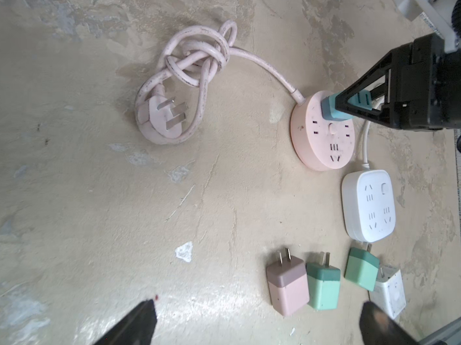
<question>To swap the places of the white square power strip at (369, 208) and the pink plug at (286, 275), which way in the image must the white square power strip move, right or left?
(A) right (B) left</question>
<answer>(B)</answer>
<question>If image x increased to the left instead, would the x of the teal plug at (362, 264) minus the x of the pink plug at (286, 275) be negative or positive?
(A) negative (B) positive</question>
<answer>(A)</answer>
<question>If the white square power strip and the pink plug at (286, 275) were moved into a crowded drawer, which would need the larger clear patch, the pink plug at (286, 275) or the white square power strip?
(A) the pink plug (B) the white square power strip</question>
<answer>(B)</answer>
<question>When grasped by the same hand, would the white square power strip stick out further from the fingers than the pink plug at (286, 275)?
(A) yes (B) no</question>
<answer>(A)</answer>
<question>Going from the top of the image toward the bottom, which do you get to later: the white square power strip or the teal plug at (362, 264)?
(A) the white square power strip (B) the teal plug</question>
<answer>(B)</answer>
